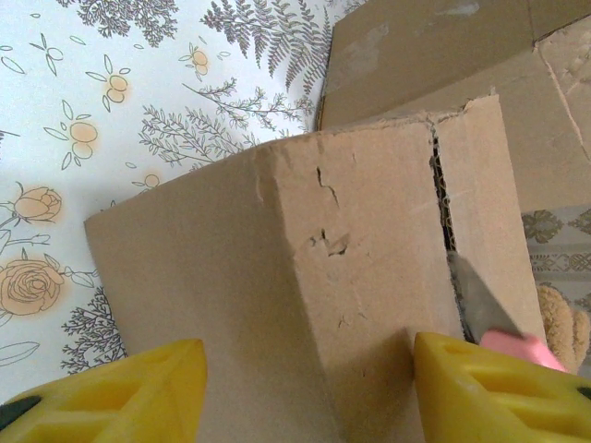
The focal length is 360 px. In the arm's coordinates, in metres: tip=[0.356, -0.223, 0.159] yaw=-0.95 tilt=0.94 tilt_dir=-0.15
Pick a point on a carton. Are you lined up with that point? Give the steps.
Carton: at (278, 240)
Spot straight below the gripper: (305, 353)
Gap right in the image: about -0.022 m
Gap up in the image: about 0.027 m
Image right, in the arm's axes = (cos(yaw), sin(yaw)) = (cos(-0.95), sin(-0.95)) = (0.582, -0.813)
Image up, in the arm's axes = (-sin(yaw), cos(yaw)) = (0.813, 0.582)
Move = gap right * image right + gap up * image up = -0.022 * (0.582, -0.813) + 0.027 * (0.813, 0.582) = (0.009, 0.034) m
Target = tip + move = (0.356, -0.223) + (0.009, 0.034) = (0.365, -0.189) m
Distance to move = sqrt(0.009^2 + 0.034^2) = 0.035 m
Lined up (within 0.02 m)? 0.035 >= 0.02, so no
